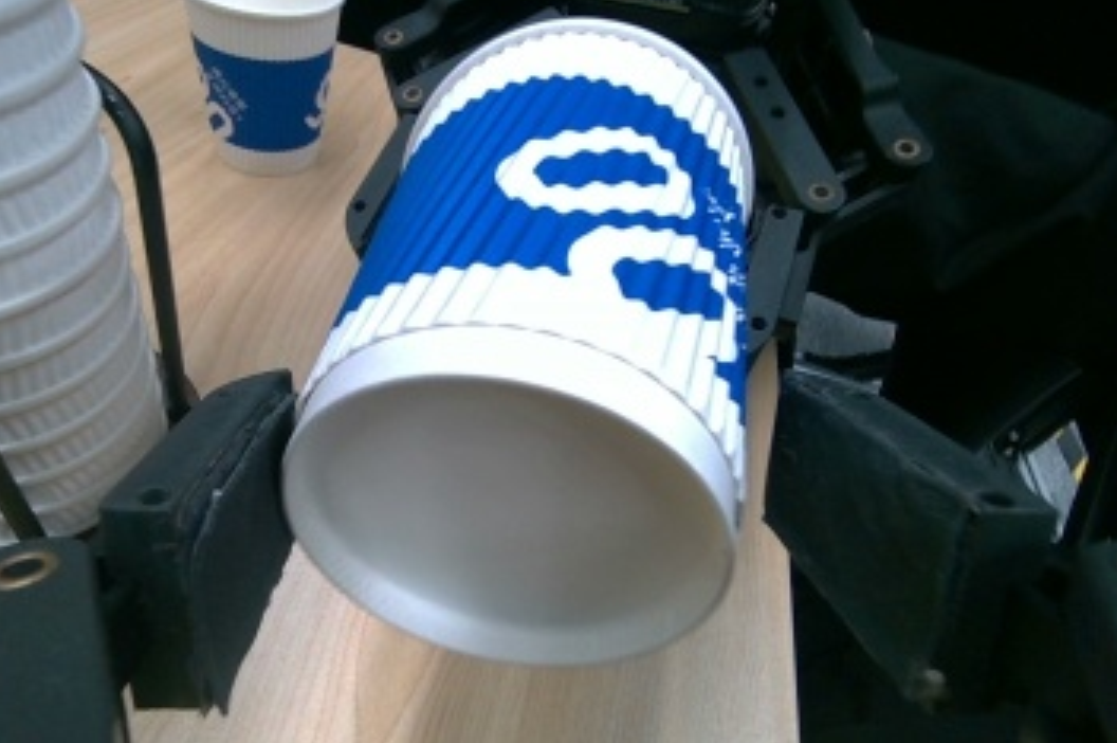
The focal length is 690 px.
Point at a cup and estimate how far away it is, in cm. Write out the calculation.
Pixel: (512, 461)
Edges: (331, 336), (740, 345)
Size in pixels = √((740 - 331)² + (345 - 336)²) = 409 px
Actual size ≈ 4.6 cm
Distance from the camera = focal length · actual size / size in pixels = 690 · 4.6 / 409 = 7.8 cm
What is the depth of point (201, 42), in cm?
33.7
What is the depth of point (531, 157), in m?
0.085
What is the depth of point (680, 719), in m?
0.215
